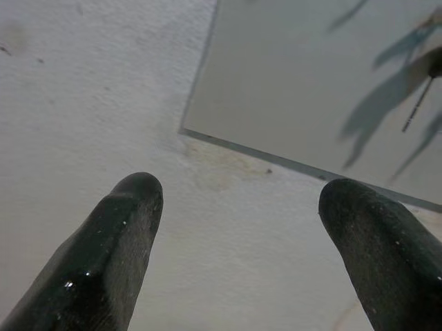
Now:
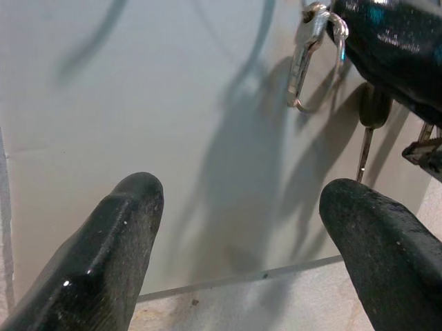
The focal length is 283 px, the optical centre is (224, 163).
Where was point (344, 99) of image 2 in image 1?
[421, 55]
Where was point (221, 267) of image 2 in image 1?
[293, 152]
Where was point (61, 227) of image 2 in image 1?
[219, 82]
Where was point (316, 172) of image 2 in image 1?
[381, 107]
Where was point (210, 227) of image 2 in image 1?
[296, 118]
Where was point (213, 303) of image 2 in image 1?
[280, 178]
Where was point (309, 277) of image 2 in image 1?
hidden
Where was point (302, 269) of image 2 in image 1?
hidden
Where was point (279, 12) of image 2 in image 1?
out of view
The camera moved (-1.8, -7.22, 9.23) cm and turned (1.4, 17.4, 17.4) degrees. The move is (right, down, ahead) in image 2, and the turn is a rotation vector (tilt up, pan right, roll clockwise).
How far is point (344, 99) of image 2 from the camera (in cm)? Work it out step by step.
Match in image 1: (421, 55)
Lens distortion: small
Corrected for the turn = (421, 55) rotated by (-1.4, -17.4, -17.4) degrees = (280, 41)
Parallax in x = 280 - 344 = -64 px
Pixels from centre = 280 - 224 = 56 px
Depth = (focal length * move right - pixels from centre * move ahead) / parallax = (283 * (-1.8) - 56 * 9.23) / (-64) = (-509.4 - 516.88) / (-64) = -1026.28 / (-64) = 16.0 cm
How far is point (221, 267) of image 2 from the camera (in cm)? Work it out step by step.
Match in image 1: (293, 152)
Lens distortion: small
Corrected for the turn = (293, 152) rotated by (-1.4, -17.4, -17.4) degrees = (202, 152)
Parallax in y = 152 - 267 = -115 px
Pixels from centre = 152 - 163 = -11 px
Depth = (focal length * move down - pixels from centre * move ahead) / parallax = (283 * (-7.22) - (-11) * 9.23) / (-115) = (-2043.26 - (-101.53)) / (-115) = -1941.73 / (-115) = 16.9 cm
